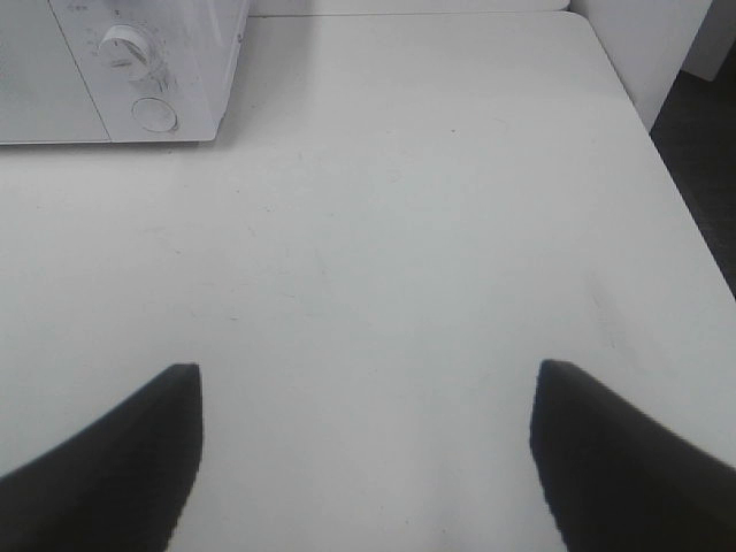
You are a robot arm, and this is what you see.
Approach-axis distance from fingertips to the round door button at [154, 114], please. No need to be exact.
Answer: ~41 cm
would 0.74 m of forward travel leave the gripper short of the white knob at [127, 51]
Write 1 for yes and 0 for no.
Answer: 0
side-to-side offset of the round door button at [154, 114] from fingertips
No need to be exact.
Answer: left by 17 cm
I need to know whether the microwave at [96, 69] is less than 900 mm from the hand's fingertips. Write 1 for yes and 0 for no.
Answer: 1
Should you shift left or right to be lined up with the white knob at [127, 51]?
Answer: left
